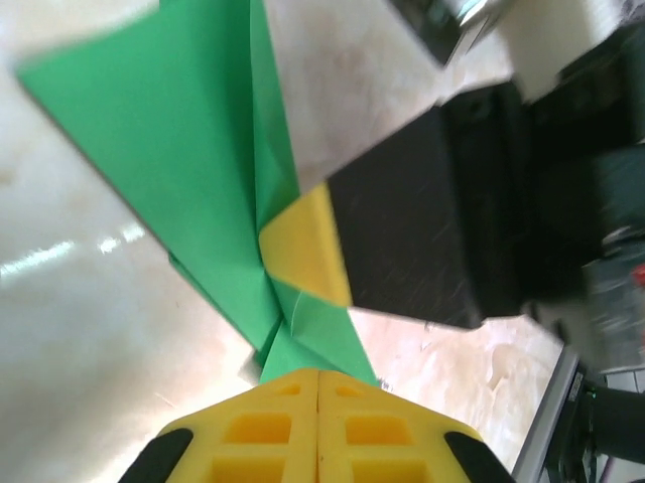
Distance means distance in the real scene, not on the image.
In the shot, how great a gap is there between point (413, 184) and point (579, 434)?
387 millimetres

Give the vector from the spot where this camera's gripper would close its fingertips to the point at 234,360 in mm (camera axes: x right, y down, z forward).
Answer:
(-27, 3, 34)

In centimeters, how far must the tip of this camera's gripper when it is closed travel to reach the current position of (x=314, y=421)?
2.6

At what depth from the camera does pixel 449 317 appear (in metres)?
0.10

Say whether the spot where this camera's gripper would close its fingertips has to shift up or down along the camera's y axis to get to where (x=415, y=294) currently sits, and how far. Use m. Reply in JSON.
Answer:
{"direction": "up", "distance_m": 0.022}

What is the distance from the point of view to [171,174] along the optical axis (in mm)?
117

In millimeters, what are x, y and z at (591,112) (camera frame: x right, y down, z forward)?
(52, -25, 75)

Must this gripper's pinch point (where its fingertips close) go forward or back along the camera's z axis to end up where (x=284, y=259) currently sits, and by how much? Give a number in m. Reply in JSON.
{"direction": "forward", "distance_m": 0.027}

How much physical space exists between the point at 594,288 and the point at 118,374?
11.2 cm

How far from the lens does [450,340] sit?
0.23 metres

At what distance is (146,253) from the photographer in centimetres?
11.1

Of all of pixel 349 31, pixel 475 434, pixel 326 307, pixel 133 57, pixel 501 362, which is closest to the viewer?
pixel 475 434

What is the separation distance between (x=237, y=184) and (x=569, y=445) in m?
0.38

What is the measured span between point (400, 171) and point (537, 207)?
32mm

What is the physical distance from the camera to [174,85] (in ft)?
0.39

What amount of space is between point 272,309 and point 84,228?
0.07 meters

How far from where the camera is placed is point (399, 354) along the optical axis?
0.627ft

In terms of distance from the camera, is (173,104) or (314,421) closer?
(314,421)

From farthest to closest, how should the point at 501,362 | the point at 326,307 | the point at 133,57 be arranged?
the point at 501,362, the point at 326,307, the point at 133,57

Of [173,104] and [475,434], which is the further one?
[173,104]

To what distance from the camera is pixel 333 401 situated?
0.244ft

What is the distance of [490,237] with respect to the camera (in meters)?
0.10

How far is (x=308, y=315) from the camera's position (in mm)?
146

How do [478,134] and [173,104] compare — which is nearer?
[478,134]

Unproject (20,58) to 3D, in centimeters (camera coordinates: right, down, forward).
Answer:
(-7.0, -4.4, 9.3)

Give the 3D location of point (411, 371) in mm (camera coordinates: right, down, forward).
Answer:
(48, 63, 197)

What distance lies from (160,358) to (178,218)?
0.133ft
